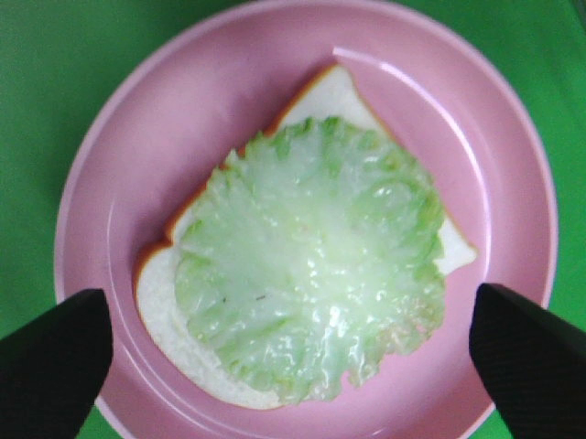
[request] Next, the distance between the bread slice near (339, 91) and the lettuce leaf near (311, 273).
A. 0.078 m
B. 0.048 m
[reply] A
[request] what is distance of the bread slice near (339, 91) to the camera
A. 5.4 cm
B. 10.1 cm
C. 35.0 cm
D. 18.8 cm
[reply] D
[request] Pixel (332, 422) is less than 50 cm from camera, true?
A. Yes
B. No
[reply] A
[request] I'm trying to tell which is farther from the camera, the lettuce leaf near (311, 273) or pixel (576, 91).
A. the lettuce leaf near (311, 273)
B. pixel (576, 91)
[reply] B
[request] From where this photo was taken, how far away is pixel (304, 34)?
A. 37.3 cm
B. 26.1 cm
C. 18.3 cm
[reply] C
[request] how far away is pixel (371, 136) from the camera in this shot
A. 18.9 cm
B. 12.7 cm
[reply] A
